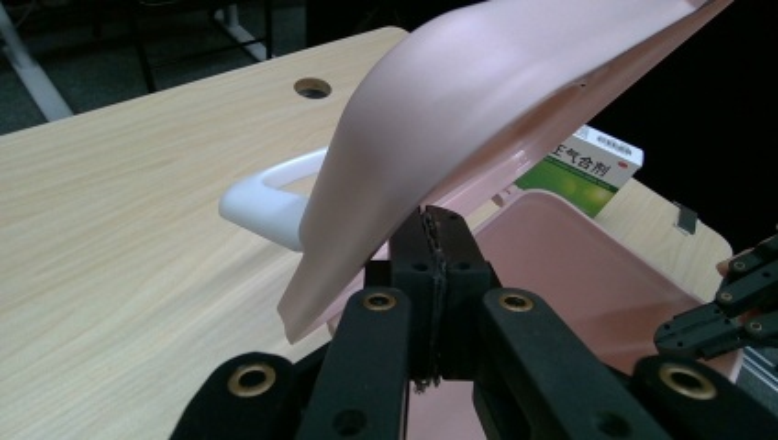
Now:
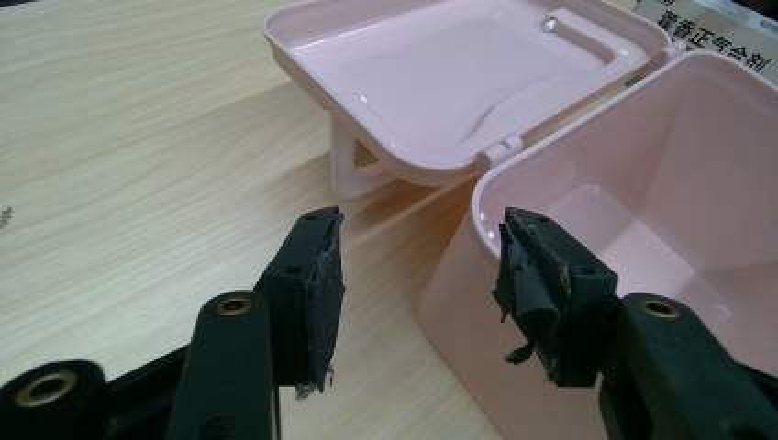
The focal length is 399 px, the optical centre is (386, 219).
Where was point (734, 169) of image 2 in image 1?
[578, 278]
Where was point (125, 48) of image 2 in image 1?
[33, 194]
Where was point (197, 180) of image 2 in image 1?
[103, 328]
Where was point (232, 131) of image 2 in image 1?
[141, 271]
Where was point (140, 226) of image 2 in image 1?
[38, 388]
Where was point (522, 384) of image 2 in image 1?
out of view
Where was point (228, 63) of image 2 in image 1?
[139, 199]
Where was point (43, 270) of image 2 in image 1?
out of view
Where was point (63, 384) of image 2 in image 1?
on the gripper
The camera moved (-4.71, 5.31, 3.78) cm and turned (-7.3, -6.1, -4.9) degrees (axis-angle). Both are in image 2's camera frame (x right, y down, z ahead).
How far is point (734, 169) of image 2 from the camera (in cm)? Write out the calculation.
In image 1: (578, 278)
Lens distortion: small
Without the rotation = (578, 278) rotated by (7.3, 6.1, 4.9) degrees = (626, 247)
Disparity in x = 626 - 734 = -108 px
Pixels from centre = 626 - 386 = 240 px
Depth = (focal length × move right - pixels from centre × move ahead) / disparity = (399 × (-4.71) - 240 × 3.78) / (-108) = (-1879.29 - 907.2) / (-108) = -2786.49 / (-108) = 25.8 cm
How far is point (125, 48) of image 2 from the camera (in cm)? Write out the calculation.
In image 1: (33, 194)
Lens distortion: small
Without the rotation = (33, 194) rotated by (7.3, 6.1, 4.9) degrees = (102, 120)
Disparity in y = 120 - 48 = 72 px
Pixels from centre = 120 - 219 = -99 px
Depth = (focal length × move down - pixels from centre × move ahead) / disparity = (399 × 5.31 - (-99) × 3.78) / 72 = (2118.69 - (-374.22)) / 72 = 2492.91 / 72 = 34.6 cm
